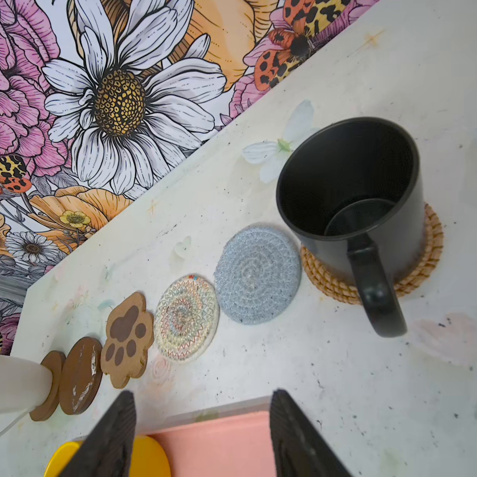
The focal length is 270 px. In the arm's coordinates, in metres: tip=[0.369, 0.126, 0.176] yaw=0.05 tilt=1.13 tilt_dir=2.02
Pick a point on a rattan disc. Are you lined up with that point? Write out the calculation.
Rattan disc: at (426, 264)
Where the gripper would land if lowered straight down: (335, 409)
Gap right in the picture ≈ 0.088 m
Gap up in the picture ≈ 0.088 m
Picture right, in the arm's axes = (cos(yaw), sin(yaw)) = (cos(0.05), sin(0.05)) = (0.999, 0.050)
Picture up, in the arm's axes = (-sin(yaw), cos(yaw)) = (-0.050, 0.999)
Move = gap right × picture right + gap up × picture up = 0.088 × (0.999, 0.050) + 0.088 × (-0.050, 0.999) = (0.084, 0.092) m
Goal = tip + move = (0.369, 0.126) + (0.084, 0.092) = (0.453, 0.218) m
Distance to move = √(0.084² + 0.092²) = 0.125 m
Lined up (within 0.02 m)? 0.125 ≥ 0.02, so no
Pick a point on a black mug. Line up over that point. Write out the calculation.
Black mug: at (348, 165)
Where the gripper would land if lowered straight down: (335, 409)
Gap right in the picture ≈ 0.065 m
Gap up in the picture ≈ 0.150 m
Picture right, in the arm's axes = (cos(yaw), sin(yaw)) = (cos(0.05), sin(0.05)) = (0.999, 0.050)
Picture up, in the arm's axes = (-sin(yaw), cos(yaw)) = (-0.050, 0.999)
Move = gap right × picture right + gap up × picture up = 0.065 × (0.999, 0.050) + 0.150 × (-0.050, 0.999) = (0.057, 0.153) m
Goal = tip + move = (0.369, 0.126) + (0.057, 0.153) = (0.426, 0.279) m
Distance to move = √(0.057² + 0.153²) = 0.163 m
Lined up before the move (within 0.02 m)? 0.163 ≥ 0.02, so no
